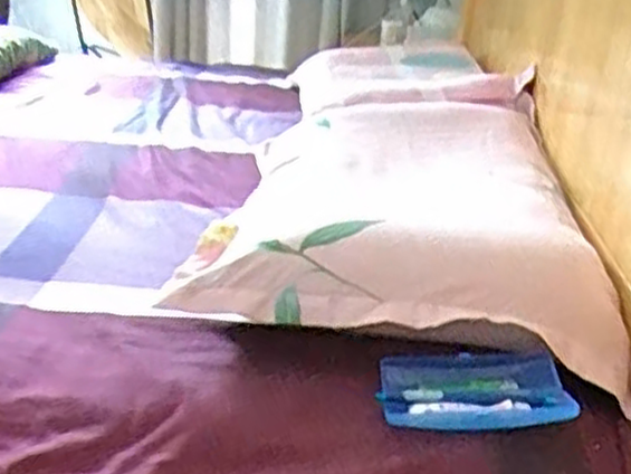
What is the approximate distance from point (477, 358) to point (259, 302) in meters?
0.204

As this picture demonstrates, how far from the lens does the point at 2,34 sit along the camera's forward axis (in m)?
1.861

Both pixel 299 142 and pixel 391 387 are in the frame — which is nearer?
pixel 391 387

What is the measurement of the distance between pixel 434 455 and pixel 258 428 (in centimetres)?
13.8

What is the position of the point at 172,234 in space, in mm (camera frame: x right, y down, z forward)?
(-178, -3, 1070)

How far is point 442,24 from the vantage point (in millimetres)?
2506

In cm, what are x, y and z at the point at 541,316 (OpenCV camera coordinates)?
(20.8, 7.4, 80.4)

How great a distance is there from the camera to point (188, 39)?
2671 millimetres

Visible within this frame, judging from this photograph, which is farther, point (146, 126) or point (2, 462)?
point (146, 126)

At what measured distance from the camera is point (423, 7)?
2.483m

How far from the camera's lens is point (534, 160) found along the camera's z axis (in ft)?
3.791

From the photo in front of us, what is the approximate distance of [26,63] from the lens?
1.845m

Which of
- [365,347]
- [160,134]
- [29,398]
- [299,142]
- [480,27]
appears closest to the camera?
[29,398]

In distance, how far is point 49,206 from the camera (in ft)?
3.670

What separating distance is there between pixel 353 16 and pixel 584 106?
1.777m

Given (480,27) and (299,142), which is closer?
(299,142)

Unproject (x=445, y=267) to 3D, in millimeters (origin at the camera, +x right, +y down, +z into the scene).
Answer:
(118, 28, 796)

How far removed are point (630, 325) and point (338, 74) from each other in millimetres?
988

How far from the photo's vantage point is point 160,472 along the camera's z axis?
0.649 m

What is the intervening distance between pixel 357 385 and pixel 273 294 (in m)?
0.125

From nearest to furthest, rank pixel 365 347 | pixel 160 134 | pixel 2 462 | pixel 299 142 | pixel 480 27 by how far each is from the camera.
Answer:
pixel 2 462 → pixel 365 347 → pixel 299 142 → pixel 160 134 → pixel 480 27

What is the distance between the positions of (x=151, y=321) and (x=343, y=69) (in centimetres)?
94.0

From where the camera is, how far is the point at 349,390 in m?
0.729
